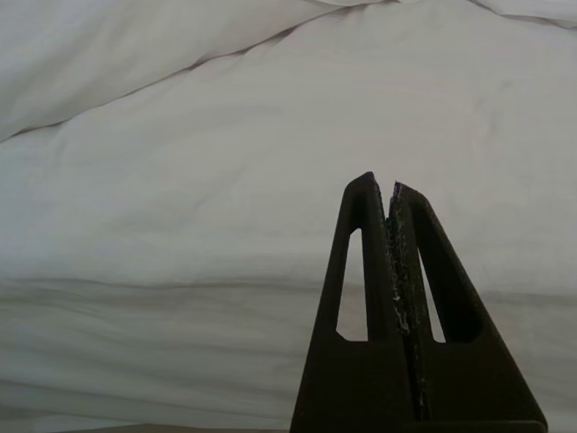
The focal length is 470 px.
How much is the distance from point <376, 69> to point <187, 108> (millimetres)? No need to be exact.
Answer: Just about 129 mm.
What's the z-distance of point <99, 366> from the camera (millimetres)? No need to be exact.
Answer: Somewhere near 354 mm.
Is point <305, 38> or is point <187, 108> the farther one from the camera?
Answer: Point <305, 38>, I'd say.
